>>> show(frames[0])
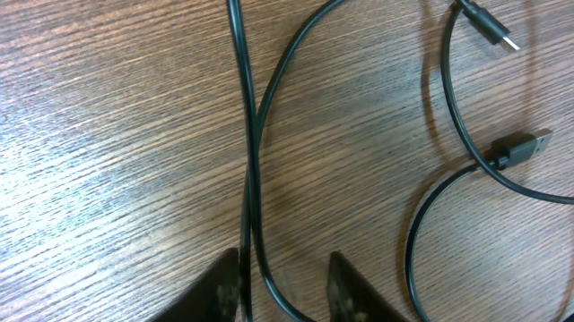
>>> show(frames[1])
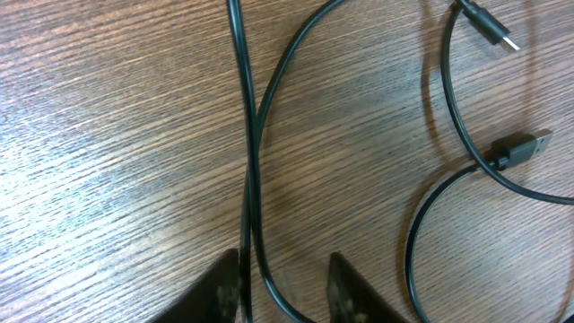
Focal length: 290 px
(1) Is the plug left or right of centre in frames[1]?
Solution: Right
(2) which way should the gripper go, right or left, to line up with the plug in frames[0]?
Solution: Right
